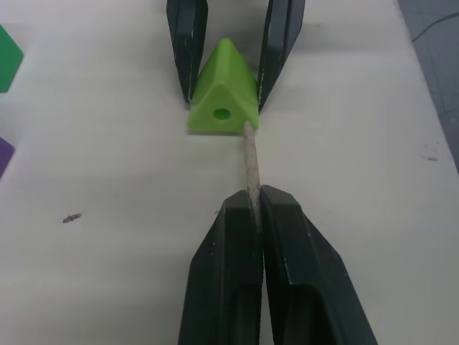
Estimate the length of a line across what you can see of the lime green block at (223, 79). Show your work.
True size: about 4.1 cm
Edges: (222, 133), (224, 38)
Size in the image = sqrt((224 - 222)^2 + (133 - 38)^2) = 95 px
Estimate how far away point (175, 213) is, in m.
0.112
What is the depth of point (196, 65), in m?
0.130
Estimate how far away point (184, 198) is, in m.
0.115
